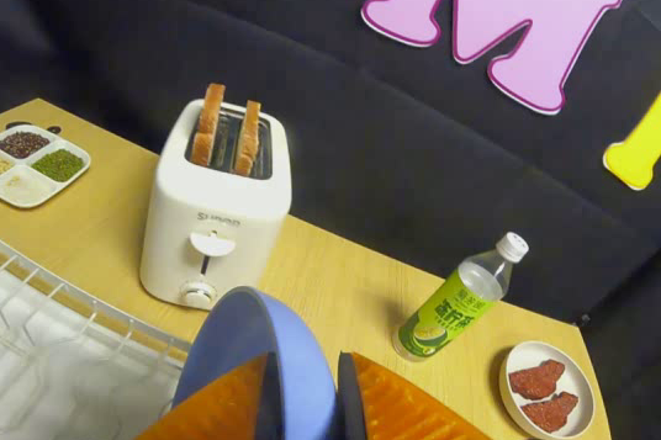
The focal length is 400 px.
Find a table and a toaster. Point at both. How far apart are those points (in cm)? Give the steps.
Table: pixel (96, 228), depth ≈ 42.8 cm
Toaster: pixel (216, 210), depth ≈ 31.6 cm
Gap in the image plane ≈ 18.4 cm
Depth gap = 42.8 − 31.6 = 11.2 cm
Total distance = √(gap in the image plane² + depth gap²) = √(18.4² + 11.2²) = 21.5 cm
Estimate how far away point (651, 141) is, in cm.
55.3
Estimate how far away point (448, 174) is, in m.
0.616
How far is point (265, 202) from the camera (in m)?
0.336
